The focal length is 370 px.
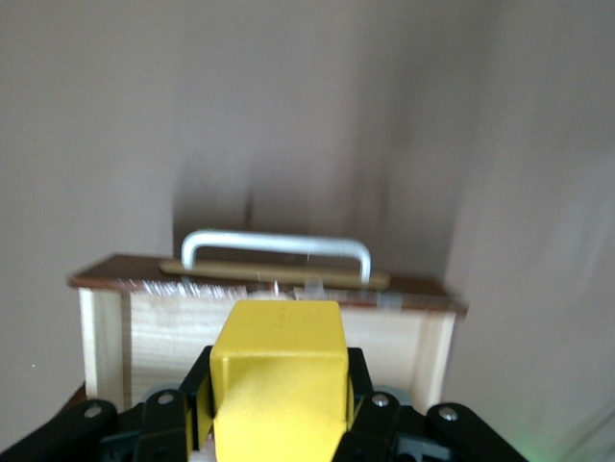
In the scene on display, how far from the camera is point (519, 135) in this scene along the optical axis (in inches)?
17.74

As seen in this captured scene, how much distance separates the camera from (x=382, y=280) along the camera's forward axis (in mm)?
330

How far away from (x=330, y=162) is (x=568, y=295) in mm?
377

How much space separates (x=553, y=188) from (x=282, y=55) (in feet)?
1.226

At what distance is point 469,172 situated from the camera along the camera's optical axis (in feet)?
1.514

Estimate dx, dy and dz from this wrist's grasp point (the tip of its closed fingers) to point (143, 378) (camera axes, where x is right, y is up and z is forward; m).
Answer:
(-0.164, -0.094, 0.224)

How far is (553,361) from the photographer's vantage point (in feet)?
1.756

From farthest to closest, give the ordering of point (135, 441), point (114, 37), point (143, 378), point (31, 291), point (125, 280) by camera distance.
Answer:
point (31, 291)
point (114, 37)
point (143, 378)
point (125, 280)
point (135, 441)

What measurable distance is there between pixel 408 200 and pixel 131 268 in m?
0.325

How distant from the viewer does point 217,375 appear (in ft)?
0.437

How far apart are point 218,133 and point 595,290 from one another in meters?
0.543

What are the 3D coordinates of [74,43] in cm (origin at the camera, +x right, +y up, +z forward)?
(-26.6, 21.3, 41.5)

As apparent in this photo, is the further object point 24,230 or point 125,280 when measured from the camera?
point 24,230

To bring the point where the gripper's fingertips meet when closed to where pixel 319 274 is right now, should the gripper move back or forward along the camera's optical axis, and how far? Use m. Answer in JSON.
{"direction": "forward", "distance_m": 0.159}

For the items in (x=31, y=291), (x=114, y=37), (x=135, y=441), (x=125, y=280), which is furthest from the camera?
(x=31, y=291)

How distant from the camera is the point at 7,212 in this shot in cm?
46.5

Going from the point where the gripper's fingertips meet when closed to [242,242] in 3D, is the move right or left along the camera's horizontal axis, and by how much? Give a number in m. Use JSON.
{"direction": "left", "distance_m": 0.047}

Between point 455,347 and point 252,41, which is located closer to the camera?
point 252,41

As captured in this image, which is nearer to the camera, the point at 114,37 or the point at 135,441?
the point at 135,441

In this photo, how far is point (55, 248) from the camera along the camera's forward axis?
47.8 cm

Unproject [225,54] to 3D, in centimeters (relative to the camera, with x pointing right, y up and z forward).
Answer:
(-9.6, 20.2, 42.1)

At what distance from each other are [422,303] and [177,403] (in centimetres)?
22.7

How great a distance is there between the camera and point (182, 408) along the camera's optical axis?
11.2 centimetres

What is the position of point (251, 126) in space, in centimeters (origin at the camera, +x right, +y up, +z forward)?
(-7.0, 12.6, 44.3)

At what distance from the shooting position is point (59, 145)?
0.444 m

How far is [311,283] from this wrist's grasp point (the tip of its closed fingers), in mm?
145

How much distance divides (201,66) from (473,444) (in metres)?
0.442
